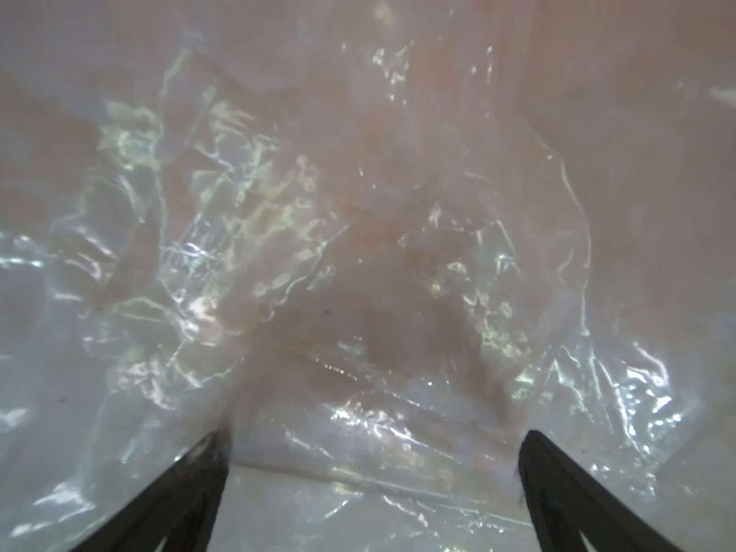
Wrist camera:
[request] I need the actual distance from the point at [627, 318] to the point at [452, 465], not the on-screen one. Use centimetres. A rough figure will do.
[reply] 7 centimeters.
[request] I need the actual distance from the point at [110, 458] to the point at [262, 189], not the on-screen one. Use centimetres. A rough figure will do.
[reply] 9 centimeters.
[request] I need the actual distance from the point at [578, 116] to the point at [120, 213], not the on-screen one. Use centimetres. A rough figure will do.
[reply] 12 centimeters.
[request] quick check: the point at [452, 465] or the point at [262, 189] closer to cam?
[reply] The point at [262, 189].
[request] Tell me the distance from the viewpoint to the point at [578, 116]. Use centimetres. A rough figure will do.
[reply] 8 centimeters.
[request] Does the point at [627, 318] lie beyond 18 centimeters of the camera? Answer yes or no.
[reply] No.
[request] Can you tell how far the point at [120, 213] is from the camera, in centimetres? A rough figure will do.
[reply] 8 centimeters.
[request] Camera distance of the point at [110, 458], in centimetres? A rough figure will do.
[reply] 10 centimeters.
